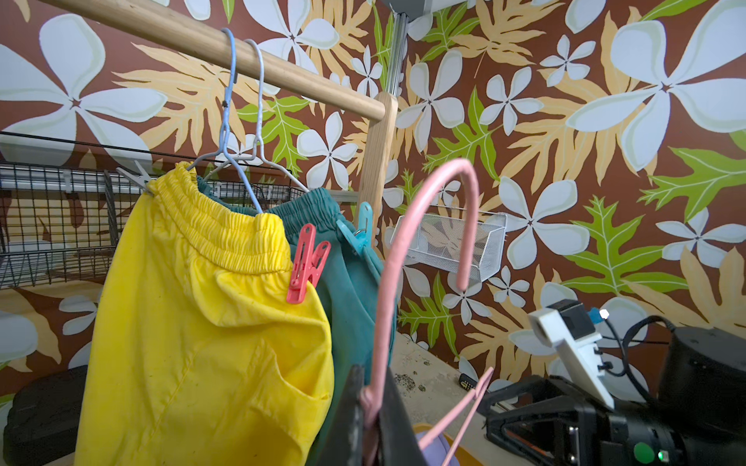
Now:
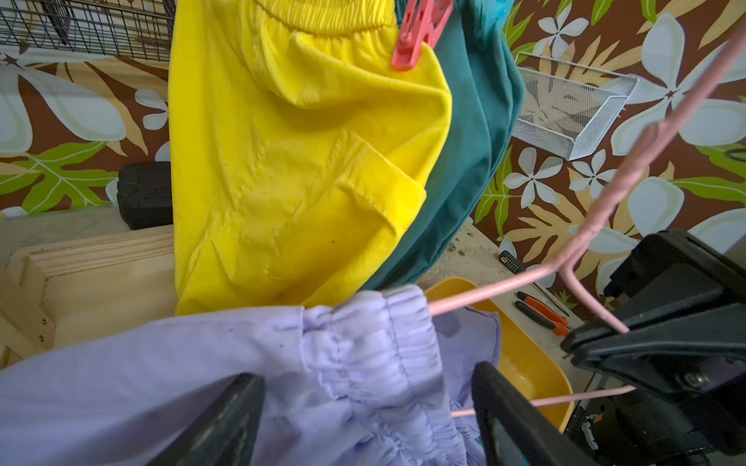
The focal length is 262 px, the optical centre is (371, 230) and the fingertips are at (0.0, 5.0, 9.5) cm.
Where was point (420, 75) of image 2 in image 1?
[307, 308]
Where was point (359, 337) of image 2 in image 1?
out of view
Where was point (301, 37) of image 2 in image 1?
[222, 275]
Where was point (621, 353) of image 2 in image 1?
out of view
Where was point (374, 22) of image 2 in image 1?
[273, 269]
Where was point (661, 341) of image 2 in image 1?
out of view
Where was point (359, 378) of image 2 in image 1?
out of view
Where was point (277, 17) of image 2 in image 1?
[204, 256]
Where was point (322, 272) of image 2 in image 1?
out of view
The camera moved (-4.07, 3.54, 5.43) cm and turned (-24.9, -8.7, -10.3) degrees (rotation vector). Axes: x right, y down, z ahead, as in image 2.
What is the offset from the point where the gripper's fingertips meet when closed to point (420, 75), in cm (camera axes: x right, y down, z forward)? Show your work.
In image 1: (307, 308)
Lens distortion: small, but non-square pixels can throw off triangulation
Depth by eye ≈ 12.9 cm
Right of the camera ≈ 2.4 cm
Down from the camera ≈ -7.1 cm
From the fingertips = (right, down, depth) − fingertips = (2.4, -7.1, 12.9) − (0.0, 5.0, 9.5) = (2.4, -12.1, 3.4) cm
Would closing now pinch that exact spot? no
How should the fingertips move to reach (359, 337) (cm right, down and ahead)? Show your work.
In image 1: out of view, so can't triangulate
Depth by eye ≈ 8.4 cm
Right of the camera ≈ -0.4 cm
Down from the camera ≈ 3.2 cm
From the fingertips = (right, down, depth) − fingertips = (-0.4, 3.2, 8.4) − (0.0, 5.0, 9.5) = (-0.4, -1.8, -1.1) cm
Would closing now pinch that exact spot? no
